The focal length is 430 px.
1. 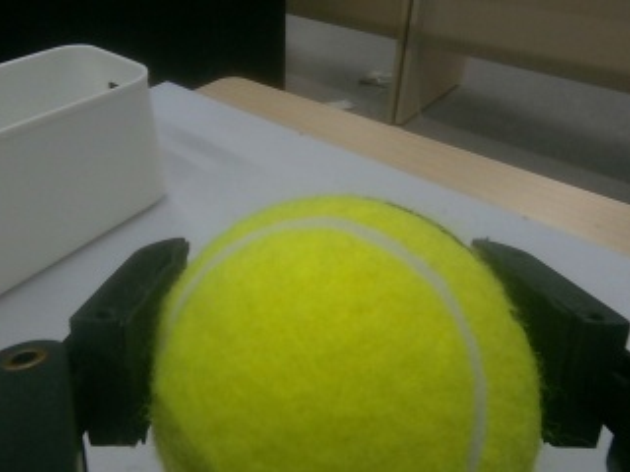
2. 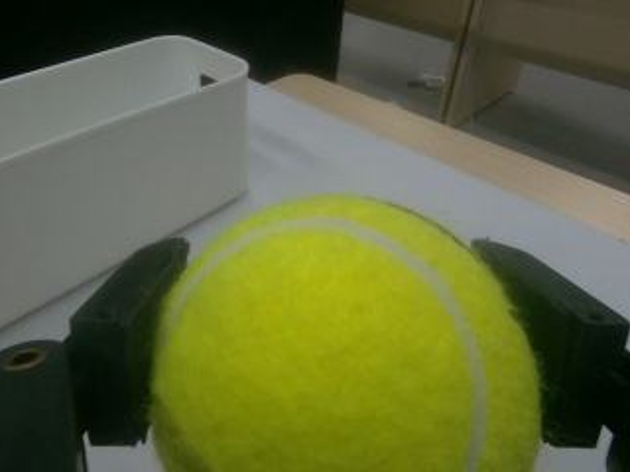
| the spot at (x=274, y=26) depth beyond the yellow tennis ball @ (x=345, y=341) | 115.3 centimeters |
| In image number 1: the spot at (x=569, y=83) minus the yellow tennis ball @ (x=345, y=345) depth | 213.7 centimeters |
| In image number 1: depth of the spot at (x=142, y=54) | 113.4 centimeters |
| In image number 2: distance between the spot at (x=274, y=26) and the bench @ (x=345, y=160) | 100.6 centimeters |
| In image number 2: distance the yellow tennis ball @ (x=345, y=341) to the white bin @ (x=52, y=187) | 20.5 centimeters |
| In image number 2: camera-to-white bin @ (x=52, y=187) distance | 20.3 centimeters |
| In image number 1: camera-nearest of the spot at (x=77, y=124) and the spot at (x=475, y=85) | the spot at (x=77, y=124) |
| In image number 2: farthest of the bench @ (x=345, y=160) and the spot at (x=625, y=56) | the spot at (x=625, y=56) |
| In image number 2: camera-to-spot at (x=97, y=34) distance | 98.0 centimeters |
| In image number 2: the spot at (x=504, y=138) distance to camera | 175.4 centimeters |
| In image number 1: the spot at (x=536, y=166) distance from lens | 162.6 centimeters |
